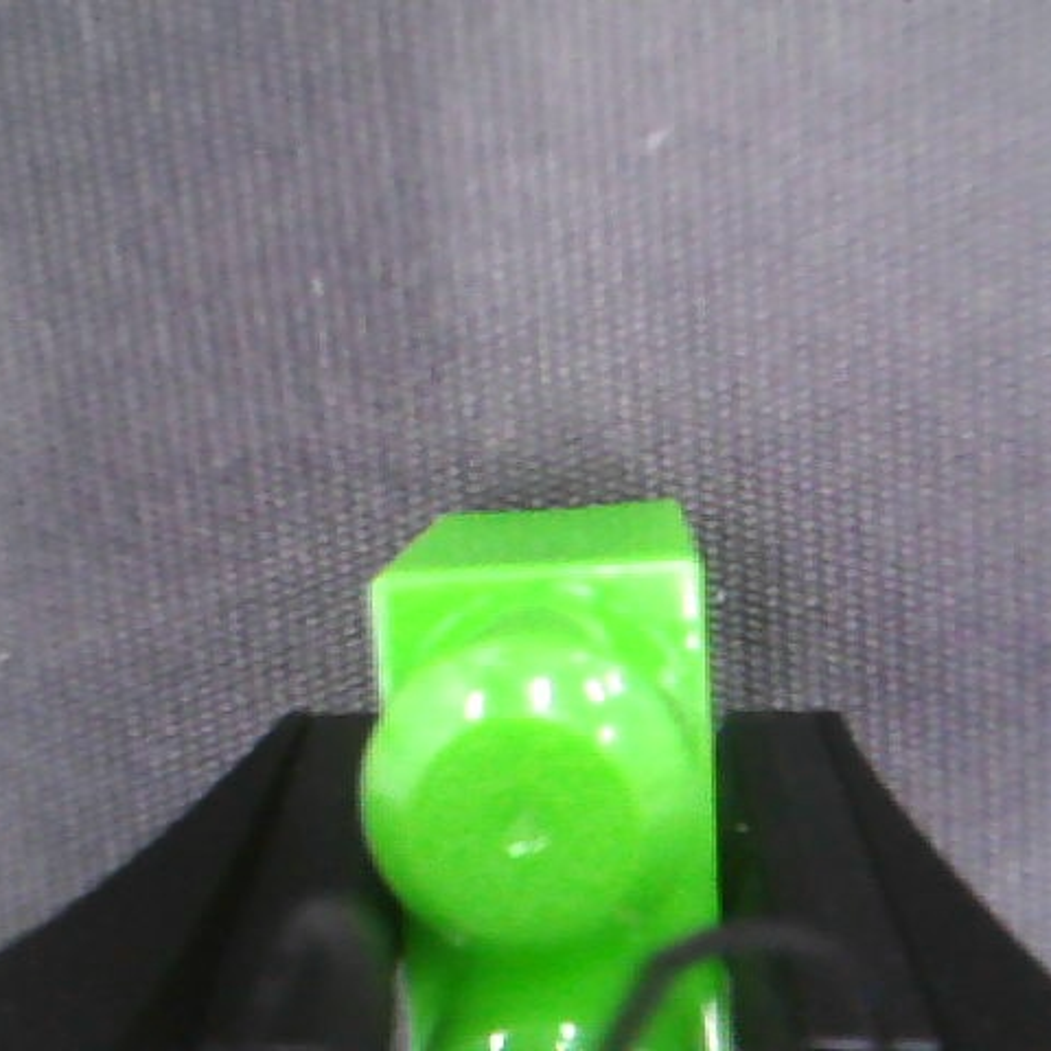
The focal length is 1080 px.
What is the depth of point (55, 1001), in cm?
6.5
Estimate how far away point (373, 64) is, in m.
0.130
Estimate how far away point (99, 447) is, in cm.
13.8
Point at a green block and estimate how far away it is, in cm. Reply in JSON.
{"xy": [537, 789], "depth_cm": 8.3}
